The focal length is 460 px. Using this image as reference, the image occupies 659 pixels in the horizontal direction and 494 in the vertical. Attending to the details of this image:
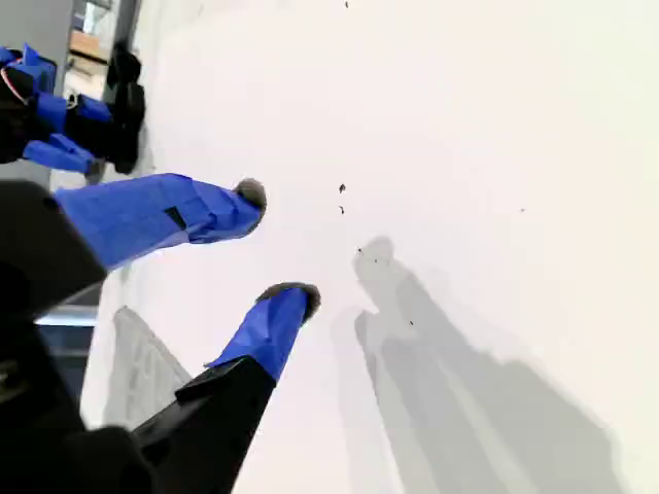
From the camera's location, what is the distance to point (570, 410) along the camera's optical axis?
0.105 meters

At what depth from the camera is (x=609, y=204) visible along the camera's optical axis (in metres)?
0.105

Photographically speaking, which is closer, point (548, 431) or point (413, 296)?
point (548, 431)

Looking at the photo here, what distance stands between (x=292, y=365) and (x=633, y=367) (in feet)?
0.420

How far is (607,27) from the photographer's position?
4.38 inches

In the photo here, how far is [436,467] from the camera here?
0.131 metres

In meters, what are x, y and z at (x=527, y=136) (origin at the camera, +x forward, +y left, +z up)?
(0.124, -0.052, 0.029)

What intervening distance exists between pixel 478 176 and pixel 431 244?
0.081ft

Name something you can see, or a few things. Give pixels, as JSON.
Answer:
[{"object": "striped towel", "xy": [134, 371]}]

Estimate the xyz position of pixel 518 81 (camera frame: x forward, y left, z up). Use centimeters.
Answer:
(12.9, -5.1, 4.6)

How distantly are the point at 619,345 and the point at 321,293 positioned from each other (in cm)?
10.9

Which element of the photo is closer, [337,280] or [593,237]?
[593,237]

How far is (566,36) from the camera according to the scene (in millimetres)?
119

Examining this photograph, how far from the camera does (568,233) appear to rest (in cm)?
11.1

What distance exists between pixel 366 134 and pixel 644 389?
125 millimetres

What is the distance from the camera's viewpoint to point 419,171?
6.11 inches

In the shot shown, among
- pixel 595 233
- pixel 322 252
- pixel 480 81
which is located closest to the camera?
pixel 595 233

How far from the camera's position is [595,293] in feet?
0.342
